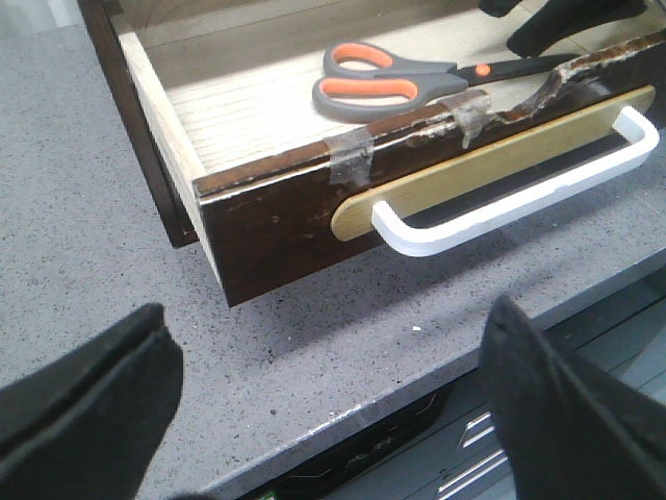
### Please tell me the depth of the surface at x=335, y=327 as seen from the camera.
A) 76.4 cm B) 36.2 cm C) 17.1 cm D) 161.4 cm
B

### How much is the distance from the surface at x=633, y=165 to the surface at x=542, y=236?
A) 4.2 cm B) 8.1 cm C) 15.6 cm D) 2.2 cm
C

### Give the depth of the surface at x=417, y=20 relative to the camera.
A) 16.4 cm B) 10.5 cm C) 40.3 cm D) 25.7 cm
C

